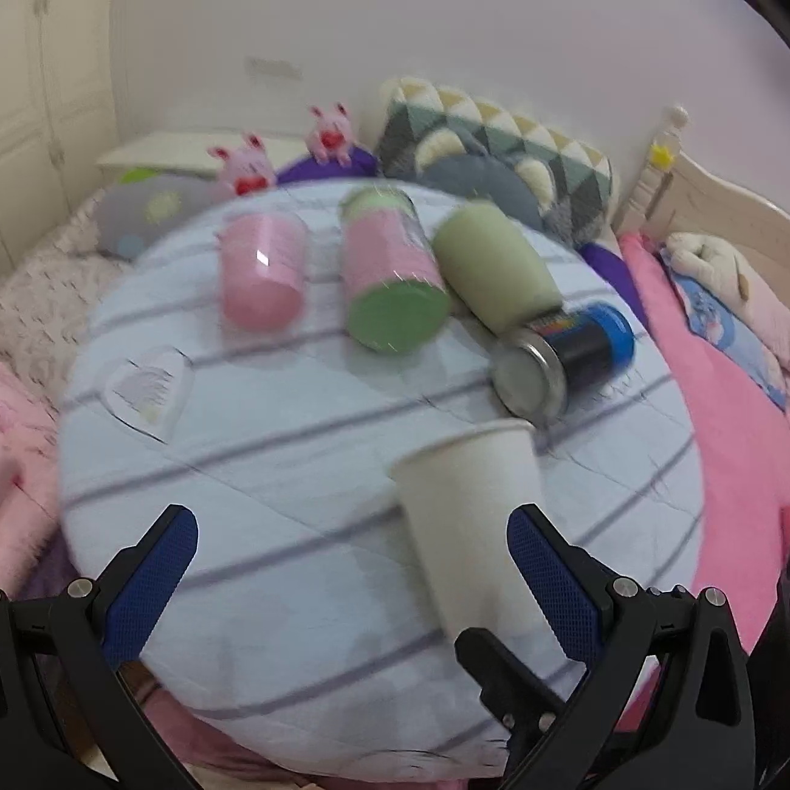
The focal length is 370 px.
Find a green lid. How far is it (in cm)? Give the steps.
Location: (400, 313)
Edge pixels: (347, 316), (446, 316)
Apparent span = 446 - 347 = 99 px
True span ≈ 6.1 cm
Distance = focal length * true span / apparent span = 370 * 6.1 / 99 = 22.8 cm
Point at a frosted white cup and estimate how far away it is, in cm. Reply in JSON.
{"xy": [460, 487], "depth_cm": 13.8}
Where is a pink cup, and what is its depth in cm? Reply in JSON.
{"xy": [261, 248], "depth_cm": 21.5}
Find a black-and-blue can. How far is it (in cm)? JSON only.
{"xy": [555, 358], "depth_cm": 18.6}
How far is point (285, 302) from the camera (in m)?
0.22
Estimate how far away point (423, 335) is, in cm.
23.3
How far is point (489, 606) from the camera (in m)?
0.12
